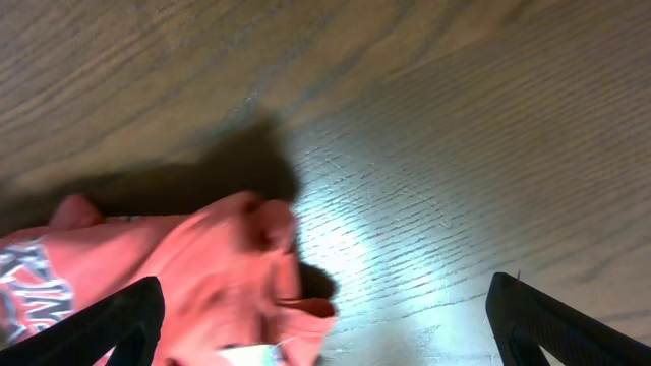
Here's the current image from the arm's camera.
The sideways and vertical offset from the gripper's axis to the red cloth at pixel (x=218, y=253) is 6.2cm to the left and 4.9cm down.
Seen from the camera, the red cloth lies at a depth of 19.5cm.
